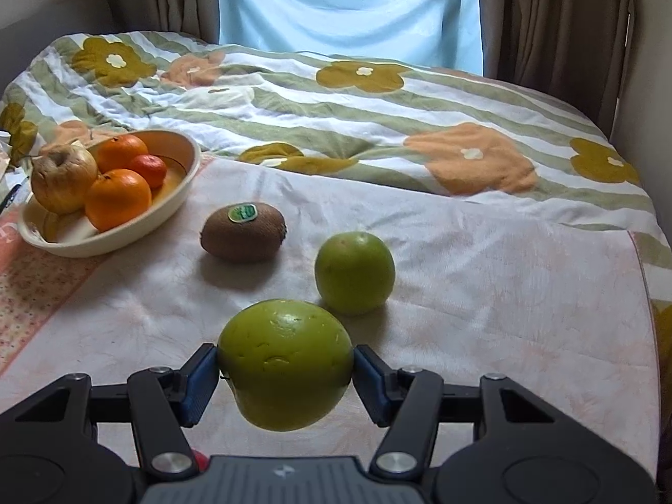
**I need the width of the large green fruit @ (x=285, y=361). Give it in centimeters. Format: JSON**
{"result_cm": 4.5}

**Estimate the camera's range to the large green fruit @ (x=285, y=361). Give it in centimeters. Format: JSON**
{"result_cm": 11.9}

